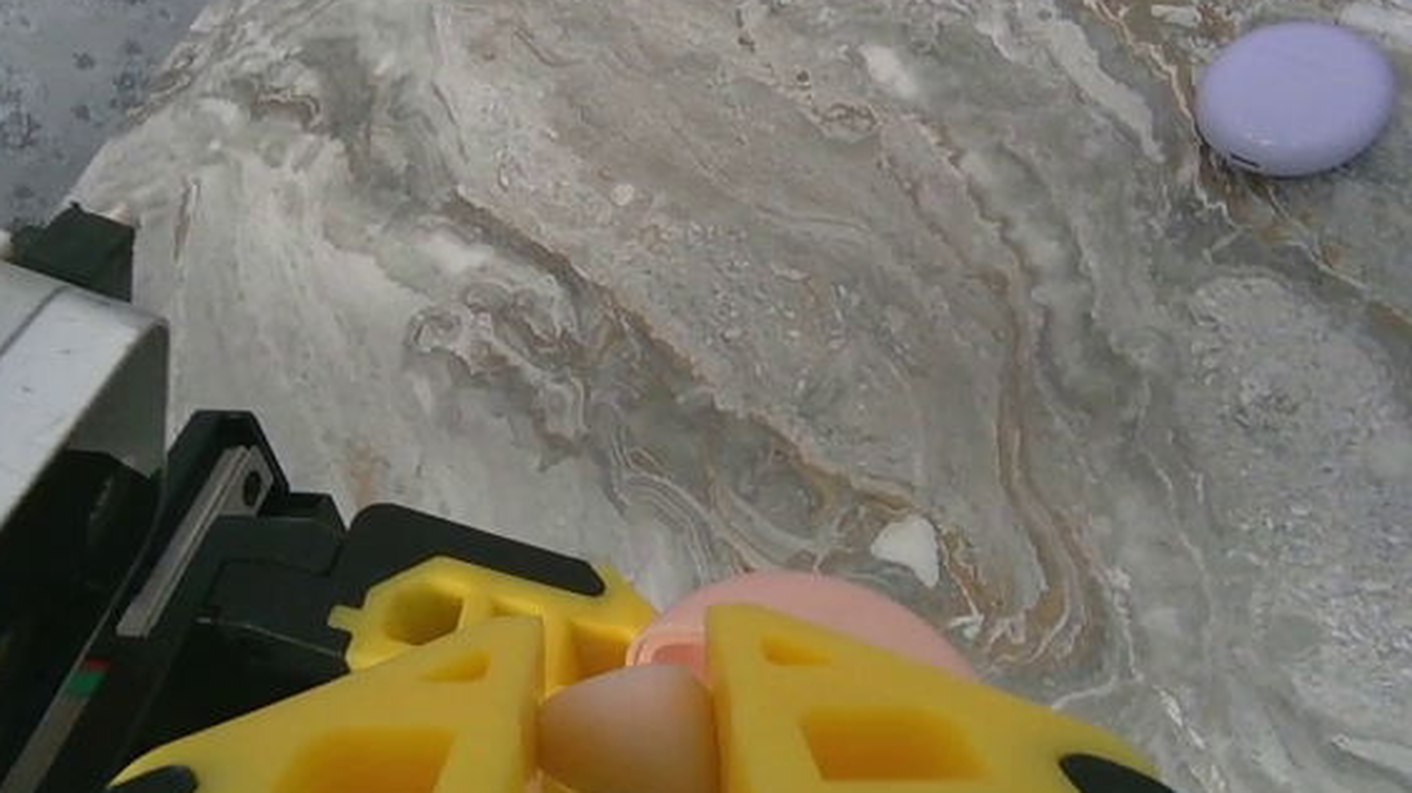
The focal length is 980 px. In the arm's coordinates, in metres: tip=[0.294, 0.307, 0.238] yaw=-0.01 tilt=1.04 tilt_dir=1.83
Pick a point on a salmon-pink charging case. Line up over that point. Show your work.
Salmon-pink charging case: at (837, 604)
Going straight down, the gripper lands at: (625, 656)
Error right in the image: about 0.013 m
Error up in the image: about 0.012 m
Image right, in the arm's axes = (cos(yaw), sin(yaw)) = (cos(-0.01), sin(-0.01)) = (1.000, -0.010)
Image up, in the arm's axes = (-sin(yaw), cos(yaw)) = (0.010, 1.000)
Move = error right * image right + error up * image up = 0.013 * (1.000, -0.010) + 0.012 * (0.010, 1.000) = (0.013, 0.012) m
New position = tip + move = (0.294, 0.307) + (0.013, 0.012) = (0.307, 0.319) m
Distance to move = sqrt(0.013^2 + 0.012^2) = 0.018 m
Lined up already (within 0.02 m)? 0.018 < 0.02, so yes
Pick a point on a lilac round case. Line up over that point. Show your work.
Lilac round case: at (1298, 96)
Going straight down, the gripper lands at: (625, 656)
Error right in the image: about 0.133 m
Error up in the image: about 0.174 m
Image right, in the arm's axes = (cos(yaw), sin(yaw)) = (cos(-0.01), sin(-0.01)) = (1.000, -0.010)
Image up, in the arm's axes = (-sin(yaw), cos(yaw)) = (0.010, 1.000)
Move = error right * image right + error up * image up = 0.133 * (1.000, -0.010) + 0.174 * (0.010, 1.000) = (0.135, 0.173) m
New position = tip + move = (0.294, 0.307) + (0.135, 0.173) = (0.429, 0.480) m
Distance to move = sqrt(0.135^2 + 0.173^2) = 0.219 m
Lined up already (within 0.02 m)? 0.219 >= 0.02, so no
